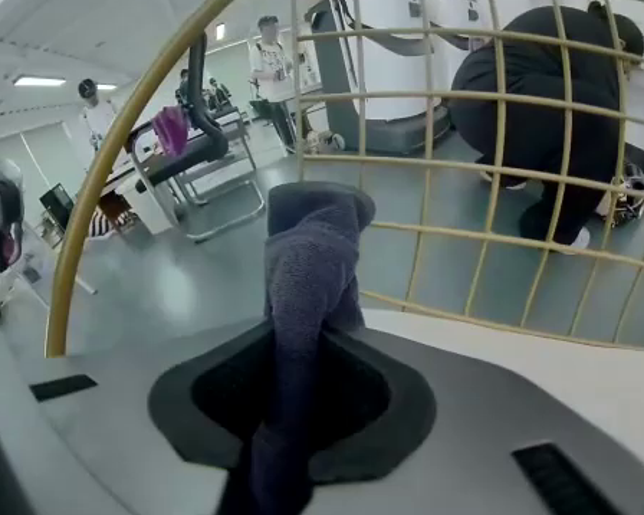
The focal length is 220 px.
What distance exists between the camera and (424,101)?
1.034m

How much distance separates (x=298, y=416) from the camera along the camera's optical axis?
0.101 meters

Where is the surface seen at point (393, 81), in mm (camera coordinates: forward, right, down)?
(917, 411, -918)

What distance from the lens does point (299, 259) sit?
0.099m

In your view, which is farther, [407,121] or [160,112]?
[407,121]

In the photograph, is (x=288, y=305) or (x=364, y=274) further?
(x=364, y=274)

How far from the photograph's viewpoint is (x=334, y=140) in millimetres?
1502

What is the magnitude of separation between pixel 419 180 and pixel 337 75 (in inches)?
33.46

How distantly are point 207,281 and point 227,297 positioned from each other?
0.535ft

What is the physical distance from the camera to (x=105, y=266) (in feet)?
3.880

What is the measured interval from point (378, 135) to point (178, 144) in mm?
1098

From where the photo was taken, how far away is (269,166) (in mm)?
1711

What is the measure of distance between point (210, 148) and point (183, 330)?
0.790 meters

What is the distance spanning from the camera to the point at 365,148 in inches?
52.10

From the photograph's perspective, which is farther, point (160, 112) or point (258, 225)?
point (258, 225)

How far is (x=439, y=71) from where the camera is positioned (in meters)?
1.048

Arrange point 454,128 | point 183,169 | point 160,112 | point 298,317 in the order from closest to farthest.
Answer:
point 298,317 → point 160,112 → point 183,169 → point 454,128

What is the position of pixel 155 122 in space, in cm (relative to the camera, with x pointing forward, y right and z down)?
(61.5, -66.2, -51.4)

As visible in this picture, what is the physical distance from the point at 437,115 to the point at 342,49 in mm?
719

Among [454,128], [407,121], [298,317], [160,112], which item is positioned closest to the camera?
[298,317]

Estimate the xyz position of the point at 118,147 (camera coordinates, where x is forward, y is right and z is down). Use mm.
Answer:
(90, -126, -63)

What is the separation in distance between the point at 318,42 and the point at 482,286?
63.13 inches

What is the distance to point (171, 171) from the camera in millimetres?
810
